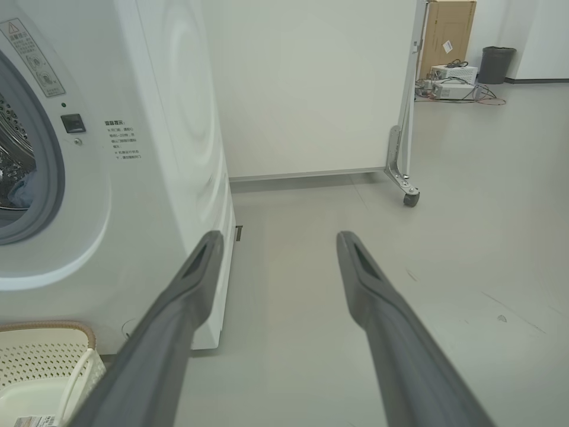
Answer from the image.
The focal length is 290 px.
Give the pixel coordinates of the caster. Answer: x=411, y=198
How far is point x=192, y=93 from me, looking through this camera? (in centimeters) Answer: 47.1 cm
